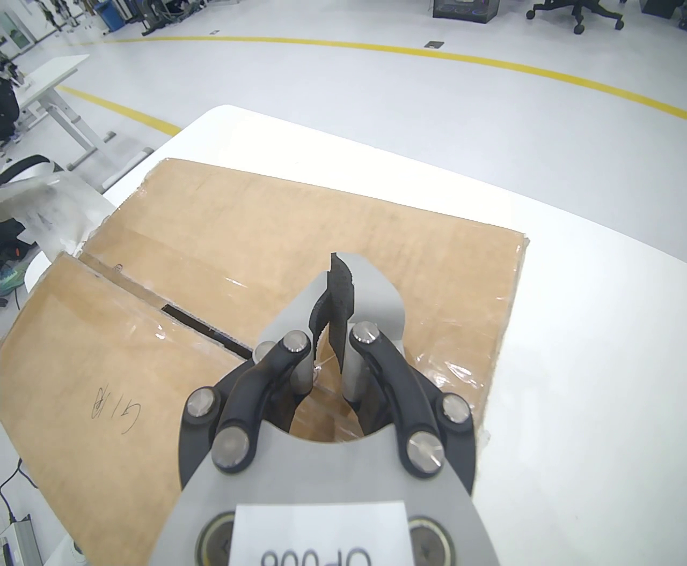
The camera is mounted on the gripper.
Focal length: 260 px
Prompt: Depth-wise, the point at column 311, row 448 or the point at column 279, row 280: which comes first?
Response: point at column 311, row 448

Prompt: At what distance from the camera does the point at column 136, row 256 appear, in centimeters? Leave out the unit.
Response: 18.6

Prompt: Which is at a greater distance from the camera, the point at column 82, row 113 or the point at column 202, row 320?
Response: point at column 82, row 113

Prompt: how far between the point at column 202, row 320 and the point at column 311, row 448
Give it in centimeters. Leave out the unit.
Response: 11.4

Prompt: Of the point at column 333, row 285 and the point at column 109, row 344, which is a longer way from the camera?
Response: point at column 109, row 344

